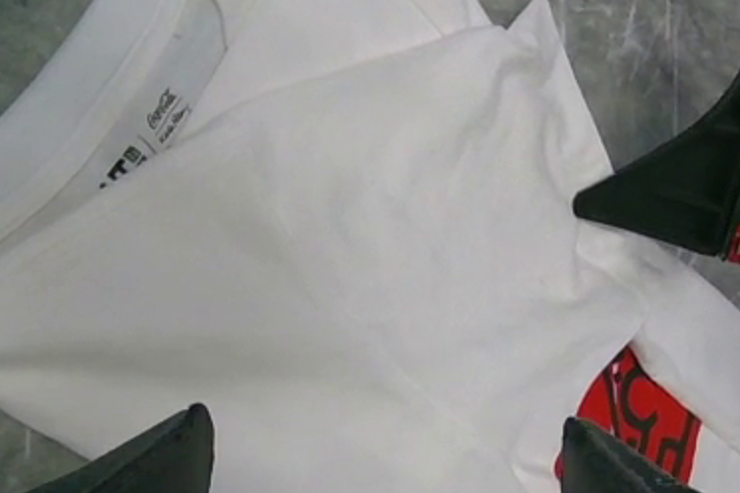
**from the fingertips, is the cloth located at (x=331, y=245) under 30 cm away
Reply YES or NO.**
YES

